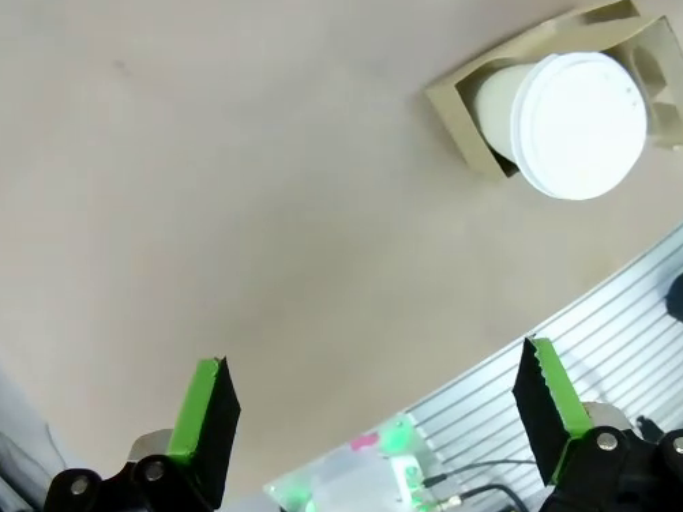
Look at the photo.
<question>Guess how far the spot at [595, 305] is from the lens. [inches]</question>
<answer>25.3</answer>
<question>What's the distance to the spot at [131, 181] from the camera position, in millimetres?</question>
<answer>415</answer>
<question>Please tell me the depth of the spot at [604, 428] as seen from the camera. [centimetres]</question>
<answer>8.9</answer>
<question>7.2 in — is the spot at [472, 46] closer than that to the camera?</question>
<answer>no</answer>
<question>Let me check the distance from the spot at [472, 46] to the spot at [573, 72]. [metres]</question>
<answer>0.180</answer>
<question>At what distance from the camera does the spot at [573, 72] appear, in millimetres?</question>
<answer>241</answer>
